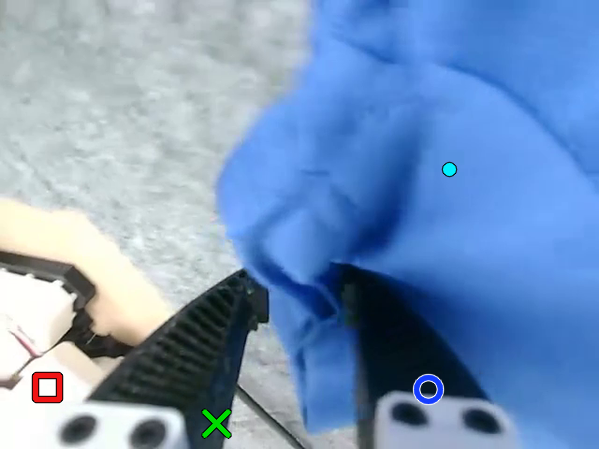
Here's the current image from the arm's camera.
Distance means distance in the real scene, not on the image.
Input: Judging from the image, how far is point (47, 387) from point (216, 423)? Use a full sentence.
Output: In the real scene, point (47, 387) and point (216, 423) are separated by 3.9 inches, point to point.
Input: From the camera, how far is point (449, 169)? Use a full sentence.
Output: The depth at point (449, 169) is 3.5 inches.
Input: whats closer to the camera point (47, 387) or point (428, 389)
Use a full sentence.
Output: Of point (47, 387) and point (428, 389), the camera is closer to point (428, 389).
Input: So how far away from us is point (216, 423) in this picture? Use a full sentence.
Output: The camera is separated from point (216, 423) by 3.6 inches.
